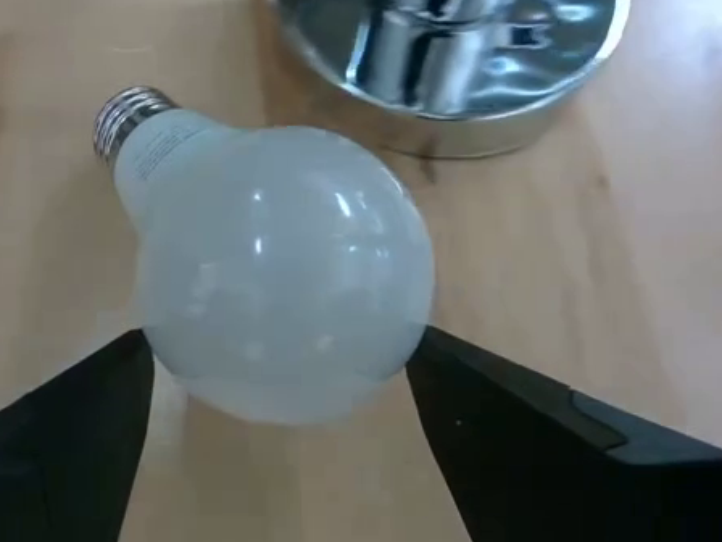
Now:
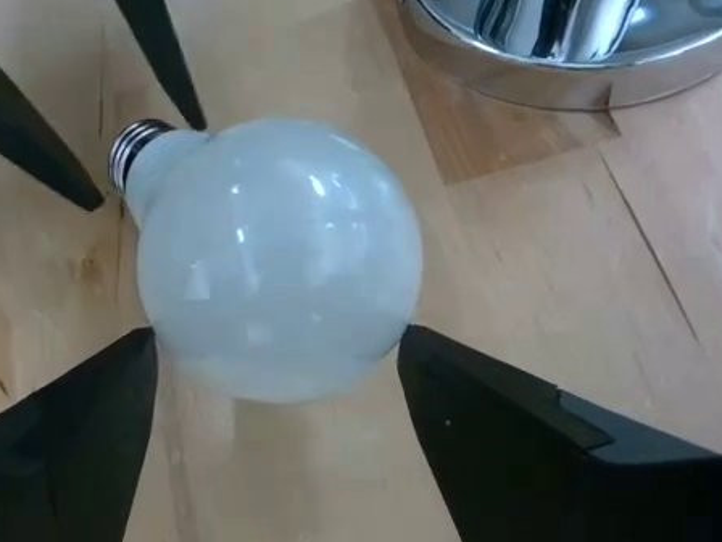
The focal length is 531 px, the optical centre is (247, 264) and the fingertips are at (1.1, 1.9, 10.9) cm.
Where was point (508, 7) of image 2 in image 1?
[367, 46]
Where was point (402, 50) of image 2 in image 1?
[267, 62]
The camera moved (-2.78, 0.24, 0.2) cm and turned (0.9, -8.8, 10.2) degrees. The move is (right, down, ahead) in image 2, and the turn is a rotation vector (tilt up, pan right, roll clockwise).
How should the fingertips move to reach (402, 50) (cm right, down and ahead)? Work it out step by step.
In image 1: (267, 62)
Lens distortion: small
With the camera's turn undone = (267, 62) rotated by (-0.9, 8.8, -10.2) degrees = (313, 61)
Shift in x = 313 - 402 = -89 px
Pixels from centre = 313 - 247 = 66 px
Depth = (focal length * move right - pixels from centre * move ahead) / shift = (531 * (-2.78) - 66 * 0.2) / (-89) = (-1476.18 - 13.2) / (-89) = -1489.38 / (-89) = 16.7 cm
Right of the camera = (x - centre x) * depth / focal length = (402 - 247) * 16.7 / 531 = 4.9 cm
Down from the camera = (y - centre y) * depth / focal length = (50 - 264) * 16.7 / 531 = -6.7 cm
Offset = (right, down, depth) - fingertips = (4.9, -6.7, 16.7) - (1.1, 1.9, 10.9) = (3.8, -8.6, 5.8) cm
Between the fingers? no
